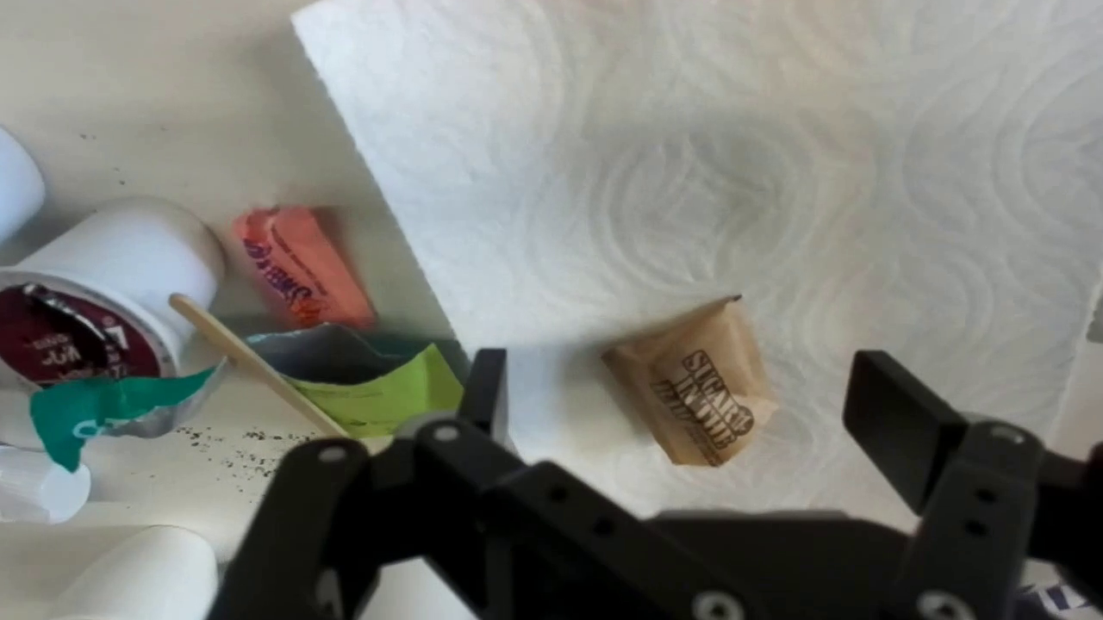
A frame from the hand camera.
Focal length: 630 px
Which way across the photo must the wooden stirrer at pixel x=259, y=366 be dragged so that it reaches the brown sugar packet at pixel x=698, y=391? Answer right or left. Return JSON.
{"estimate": "right"}
Tell me whether the pink packet at pixel x=301, y=267 needs to go down or up in the image to reach the torn green packet at pixel x=379, y=391. Return JSON.
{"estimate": "down"}
Estimate the width of the brown sugar packet at pixel x=698, y=391: is it below 10cm? Return JSON.
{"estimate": true}
Find the brown sugar packet at pixel x=698, y=391 in the image. Is the pink packet at pixel x=301, y=267 to the right or left of it? Return JSON.
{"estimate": "left"}
To get to the brown sugar packet at pixel x=698, y=391, must the torn green packet at pixel x=379, y=391 move right or left in the picture? Return JSON.
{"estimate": "right"}
Should the pink packet at pixel x=301, y=267 go down or up in the frame in order to reach the brown sugar packet at pixel x=698, y=391? Return JSON.
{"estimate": "down"}
